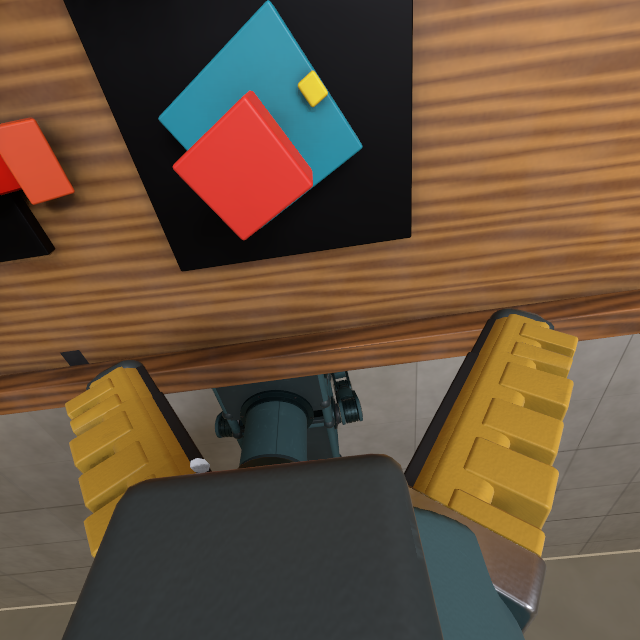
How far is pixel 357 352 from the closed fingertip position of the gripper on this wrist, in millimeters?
304

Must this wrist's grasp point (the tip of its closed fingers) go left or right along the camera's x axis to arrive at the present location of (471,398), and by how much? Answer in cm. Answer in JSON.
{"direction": "right", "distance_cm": 3.8}

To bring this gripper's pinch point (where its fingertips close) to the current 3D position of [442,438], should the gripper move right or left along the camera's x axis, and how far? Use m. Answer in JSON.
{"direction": "right", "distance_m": 0.029}

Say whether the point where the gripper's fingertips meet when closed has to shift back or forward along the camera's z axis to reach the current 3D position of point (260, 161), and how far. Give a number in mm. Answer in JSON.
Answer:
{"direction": "forward", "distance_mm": 54}

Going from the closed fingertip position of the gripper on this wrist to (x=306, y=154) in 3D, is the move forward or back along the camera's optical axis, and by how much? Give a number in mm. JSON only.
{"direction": "forward", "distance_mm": 157}

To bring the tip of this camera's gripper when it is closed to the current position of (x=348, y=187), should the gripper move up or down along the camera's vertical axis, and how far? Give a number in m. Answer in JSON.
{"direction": "up", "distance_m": 0.138}

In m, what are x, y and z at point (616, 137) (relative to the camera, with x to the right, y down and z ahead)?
(0.266, -0.164, 0.328)

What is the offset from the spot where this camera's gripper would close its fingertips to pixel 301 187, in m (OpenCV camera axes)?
(-0.009, -0.086, 0.063)

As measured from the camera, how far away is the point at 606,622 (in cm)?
267.6

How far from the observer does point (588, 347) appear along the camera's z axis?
156.3cm

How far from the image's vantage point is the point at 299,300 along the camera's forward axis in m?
0.42

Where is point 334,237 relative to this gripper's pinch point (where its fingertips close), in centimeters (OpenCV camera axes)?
(1.6, -9.9, 23.3)

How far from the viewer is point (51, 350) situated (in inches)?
18.00

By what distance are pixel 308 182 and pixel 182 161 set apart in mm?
64

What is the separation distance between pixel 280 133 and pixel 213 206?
5.2cm

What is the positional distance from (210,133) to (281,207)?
0.159 ft

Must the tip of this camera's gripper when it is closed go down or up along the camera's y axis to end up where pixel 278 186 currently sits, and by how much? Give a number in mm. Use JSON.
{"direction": "up", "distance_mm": 87}

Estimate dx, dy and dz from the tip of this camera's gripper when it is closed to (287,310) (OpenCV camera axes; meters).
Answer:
(-0.037, -0.028, 0.303)

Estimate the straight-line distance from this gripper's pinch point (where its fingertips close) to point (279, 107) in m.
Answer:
0.22

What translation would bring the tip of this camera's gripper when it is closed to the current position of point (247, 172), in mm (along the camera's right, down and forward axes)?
(-36, -92, 57)
